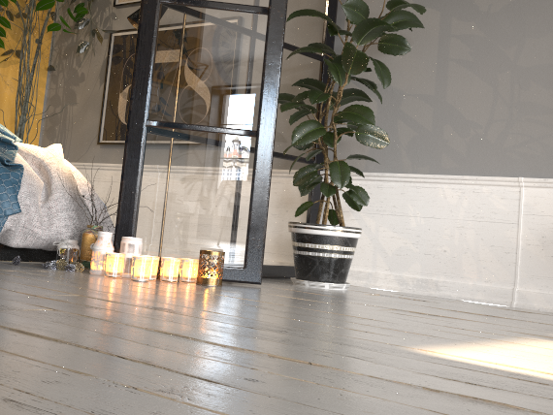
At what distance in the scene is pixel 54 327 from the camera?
1.86m

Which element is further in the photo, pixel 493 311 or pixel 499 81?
pixel 499 81

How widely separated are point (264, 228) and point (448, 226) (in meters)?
1.03

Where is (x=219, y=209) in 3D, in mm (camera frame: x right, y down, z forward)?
(-246, 8, 3734)

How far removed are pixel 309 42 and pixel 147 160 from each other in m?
1.37

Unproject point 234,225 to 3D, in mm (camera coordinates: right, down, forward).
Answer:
(-183, 76, 3739)

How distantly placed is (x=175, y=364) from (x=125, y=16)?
15.7 feet

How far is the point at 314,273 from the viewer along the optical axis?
13.2 feet

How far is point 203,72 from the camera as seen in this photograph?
374 cm

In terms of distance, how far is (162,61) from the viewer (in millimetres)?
3725

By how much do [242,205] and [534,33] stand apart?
1.63 metres

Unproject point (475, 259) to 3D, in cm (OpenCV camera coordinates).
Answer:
(96, 25, 414)

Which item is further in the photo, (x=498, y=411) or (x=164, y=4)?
(x=164, y=4)

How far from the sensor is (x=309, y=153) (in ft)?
14.0

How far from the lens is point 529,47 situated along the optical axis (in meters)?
4.04

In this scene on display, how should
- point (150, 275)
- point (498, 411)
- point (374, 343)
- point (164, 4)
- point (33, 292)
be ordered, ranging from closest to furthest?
point (498, 411)
point (374, 343)
point (33, 292)
point (150, 275)
point (164, 4)

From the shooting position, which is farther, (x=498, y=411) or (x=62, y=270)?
(x=62, y=270)

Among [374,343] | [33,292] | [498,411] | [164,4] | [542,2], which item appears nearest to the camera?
[498,411]

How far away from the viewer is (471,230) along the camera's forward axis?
4.16 metres

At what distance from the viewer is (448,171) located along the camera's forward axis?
427 cm

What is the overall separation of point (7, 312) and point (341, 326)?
35.7 inches

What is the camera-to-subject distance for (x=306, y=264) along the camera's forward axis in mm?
4048

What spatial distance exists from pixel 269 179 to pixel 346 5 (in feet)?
2.75
